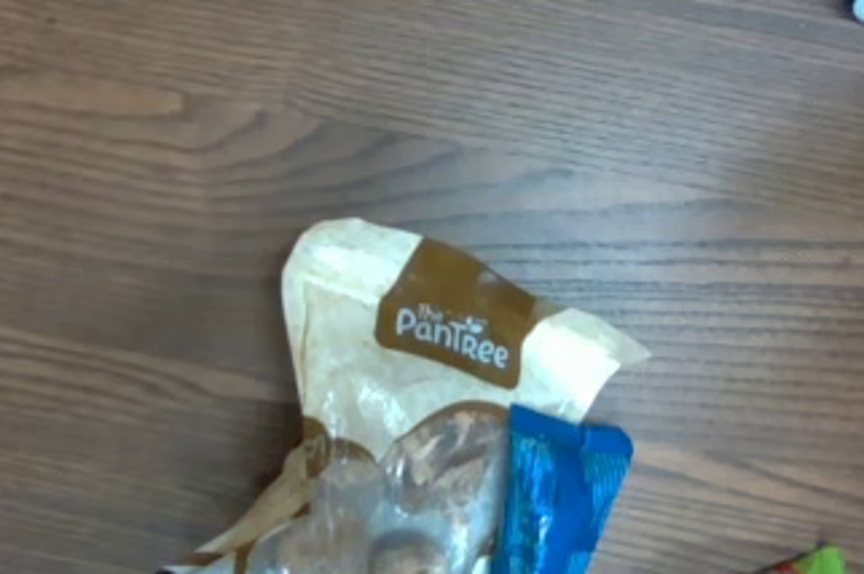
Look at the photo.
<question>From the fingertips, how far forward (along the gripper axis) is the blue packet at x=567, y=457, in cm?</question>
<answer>22.6</answer>
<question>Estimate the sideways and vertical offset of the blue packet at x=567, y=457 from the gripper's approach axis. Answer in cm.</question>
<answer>right 6.0, then down 18.2</answer>
